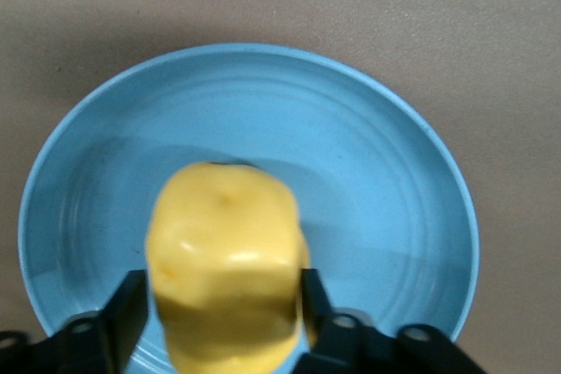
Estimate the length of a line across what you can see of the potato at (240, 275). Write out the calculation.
True size ≈ 5.8 cm
Edge pixels: (149, 275), (300, 275)
Size in pixels = 300 − 149 = 151 px
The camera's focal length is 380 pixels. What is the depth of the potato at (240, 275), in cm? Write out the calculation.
Depth = focal length × true size / size in pixels = 380 × 5.8 / 151 = 14.6 cm
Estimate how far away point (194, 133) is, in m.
0.17
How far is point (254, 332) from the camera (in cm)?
14.2
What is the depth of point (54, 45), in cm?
16.6
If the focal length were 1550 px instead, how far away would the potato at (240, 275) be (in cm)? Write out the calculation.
Depth = focal length × true size / size in pixels = 1550 × 5.8 / 151 = 59.5 cm
